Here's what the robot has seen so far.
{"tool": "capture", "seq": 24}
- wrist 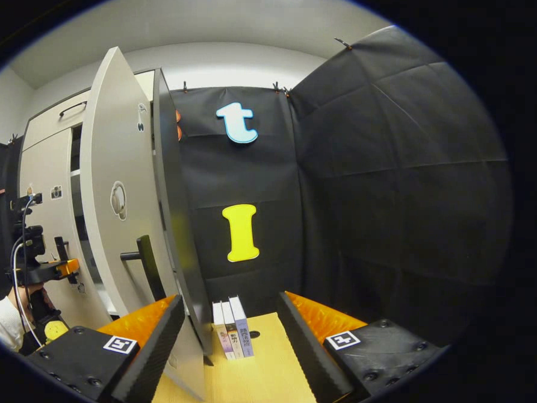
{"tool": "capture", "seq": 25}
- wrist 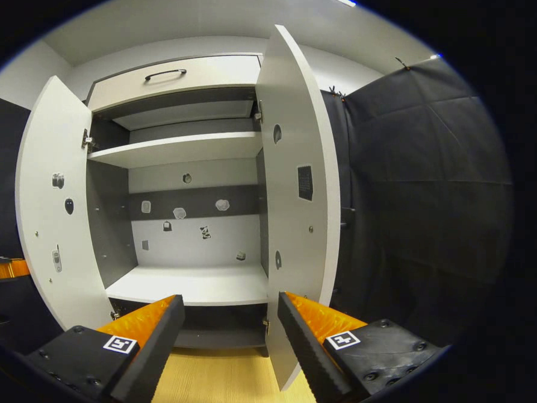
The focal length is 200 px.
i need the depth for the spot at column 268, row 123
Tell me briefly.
Looks like 36.3 cm.
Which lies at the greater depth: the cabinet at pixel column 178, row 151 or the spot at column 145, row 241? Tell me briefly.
Probably the spot at column 145, row 241.
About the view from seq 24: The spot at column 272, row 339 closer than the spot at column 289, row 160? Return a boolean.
True
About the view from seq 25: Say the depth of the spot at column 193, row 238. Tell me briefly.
About 66.3 cm from the camera.
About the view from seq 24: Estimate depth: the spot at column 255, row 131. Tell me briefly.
About 98.1 cm from the camera.
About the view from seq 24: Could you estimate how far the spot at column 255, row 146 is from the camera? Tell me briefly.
Somewhere near 97.4 cm.
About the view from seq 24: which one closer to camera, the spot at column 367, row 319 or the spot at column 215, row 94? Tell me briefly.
the spot at column 367, row 319
